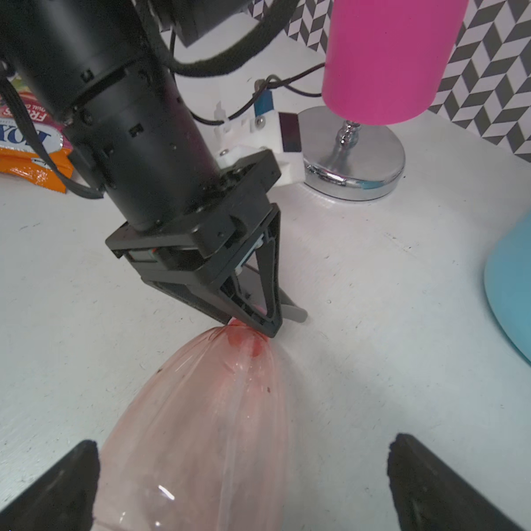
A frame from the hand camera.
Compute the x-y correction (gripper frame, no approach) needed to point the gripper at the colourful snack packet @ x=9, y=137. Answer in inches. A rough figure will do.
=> 9 in left; 3 in up.
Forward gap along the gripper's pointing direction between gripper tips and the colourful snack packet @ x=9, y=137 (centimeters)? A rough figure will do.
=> 25 cm.
